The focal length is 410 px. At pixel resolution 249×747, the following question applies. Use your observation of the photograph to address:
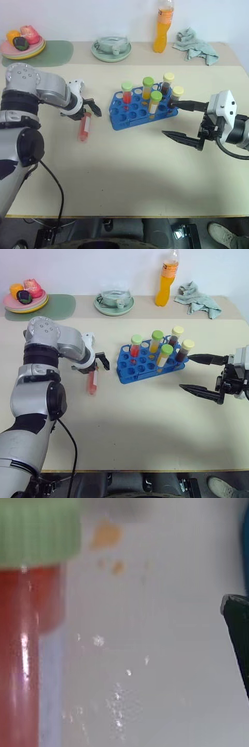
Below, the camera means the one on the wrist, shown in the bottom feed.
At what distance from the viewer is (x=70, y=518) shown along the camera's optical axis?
0.096 m

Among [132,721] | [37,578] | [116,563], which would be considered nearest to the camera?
[37,578]

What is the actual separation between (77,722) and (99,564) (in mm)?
54

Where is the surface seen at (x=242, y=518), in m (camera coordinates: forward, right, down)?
(0.136, 0.037, -0.033)

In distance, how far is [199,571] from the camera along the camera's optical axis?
0.448ft

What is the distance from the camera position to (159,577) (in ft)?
0.428

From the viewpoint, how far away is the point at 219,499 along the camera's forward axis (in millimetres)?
129

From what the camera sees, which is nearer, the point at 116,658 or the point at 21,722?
the point at 21,722

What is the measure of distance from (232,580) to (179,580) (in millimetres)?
21

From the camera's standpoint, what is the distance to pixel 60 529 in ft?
0.298

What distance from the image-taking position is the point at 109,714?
143mm

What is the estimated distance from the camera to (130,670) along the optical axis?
0.140 meters

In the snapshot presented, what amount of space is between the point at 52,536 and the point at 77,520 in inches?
0.59

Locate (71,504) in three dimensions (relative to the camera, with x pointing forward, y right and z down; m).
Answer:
(0.098, -0.013, -0.029)

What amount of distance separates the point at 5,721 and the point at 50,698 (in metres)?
0.017

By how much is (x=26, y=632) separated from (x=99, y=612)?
0.035m

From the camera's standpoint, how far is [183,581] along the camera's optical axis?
0.136m

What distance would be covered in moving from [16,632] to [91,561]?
35mm

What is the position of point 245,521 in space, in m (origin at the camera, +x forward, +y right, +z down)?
(0.136, 0.038, -0.032)

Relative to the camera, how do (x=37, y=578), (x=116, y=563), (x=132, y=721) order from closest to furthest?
(x=37, y=578) < (x=116, y=563) < (x=132, y=721)

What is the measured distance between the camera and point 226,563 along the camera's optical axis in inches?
5.53
